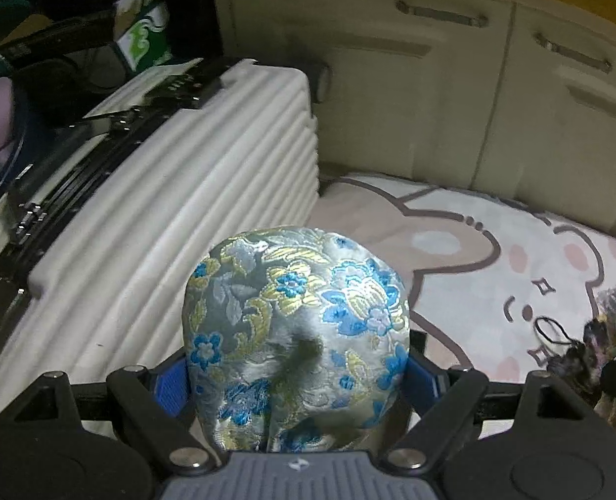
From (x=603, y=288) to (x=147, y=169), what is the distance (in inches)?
21.81

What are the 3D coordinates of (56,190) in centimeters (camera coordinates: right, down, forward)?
(-20.5, -5.1, 25.0)

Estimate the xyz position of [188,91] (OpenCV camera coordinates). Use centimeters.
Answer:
(-11.7, -15.8, 32.9)

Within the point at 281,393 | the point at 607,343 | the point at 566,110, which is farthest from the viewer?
the point at 566,110

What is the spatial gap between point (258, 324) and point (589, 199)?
552 mm

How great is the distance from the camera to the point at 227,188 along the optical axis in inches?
10.92

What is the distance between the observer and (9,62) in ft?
1.296

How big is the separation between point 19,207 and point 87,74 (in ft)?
0.981

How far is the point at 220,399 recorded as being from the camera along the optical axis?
0.371ft

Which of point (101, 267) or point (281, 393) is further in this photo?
point (101, 267)

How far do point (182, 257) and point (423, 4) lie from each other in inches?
14.67

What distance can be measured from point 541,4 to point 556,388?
40.8cm

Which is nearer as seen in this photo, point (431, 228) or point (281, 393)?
point (281, 393)

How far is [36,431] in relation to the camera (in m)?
0.055

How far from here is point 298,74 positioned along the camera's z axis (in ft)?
1.179

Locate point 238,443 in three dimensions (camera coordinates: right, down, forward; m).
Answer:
(-0.023, 0.065, 0.111)

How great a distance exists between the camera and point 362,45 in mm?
407

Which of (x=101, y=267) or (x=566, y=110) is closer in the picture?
(x=101, y=267)

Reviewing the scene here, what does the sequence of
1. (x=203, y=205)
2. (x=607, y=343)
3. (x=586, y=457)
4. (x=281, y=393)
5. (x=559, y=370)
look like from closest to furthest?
(x=586, y=457) < (x=281, y=393) < (x=203, y=205) < (x=607, y=343) < (x=559, y=370)

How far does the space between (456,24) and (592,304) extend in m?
0.383

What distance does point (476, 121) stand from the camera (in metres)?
0.432

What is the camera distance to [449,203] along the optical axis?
48.8cm

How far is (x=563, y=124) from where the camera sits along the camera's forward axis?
0.379 meters
